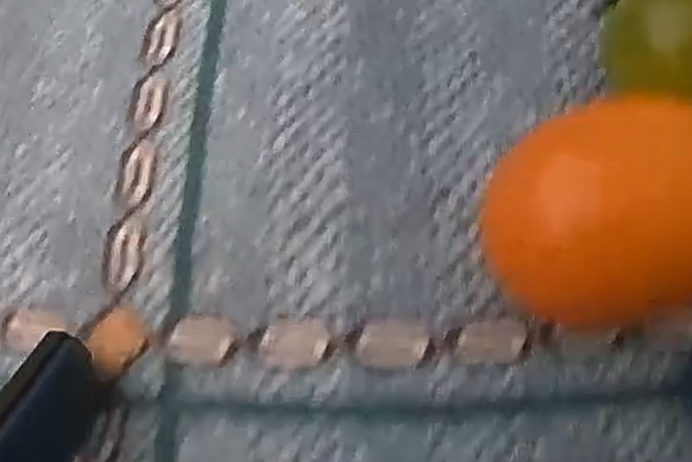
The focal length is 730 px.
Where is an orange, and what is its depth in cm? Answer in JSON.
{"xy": [626, 204], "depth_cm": 9.7}
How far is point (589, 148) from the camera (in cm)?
10.1
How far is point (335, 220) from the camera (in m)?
0.126
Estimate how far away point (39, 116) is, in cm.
14.0
